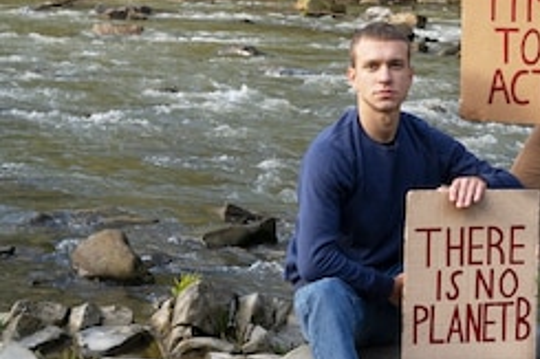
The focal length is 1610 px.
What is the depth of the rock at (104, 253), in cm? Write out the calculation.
Edge pixels: (71, 262), (143, 263)
True size ≈ 38.5 cm
Apparent size = √((143 - 71)² + (263 - 262)²) = 72 px
Distance = focal length · true size / apparent size = 1610 · 38.5 / 72 = 860.9 cm
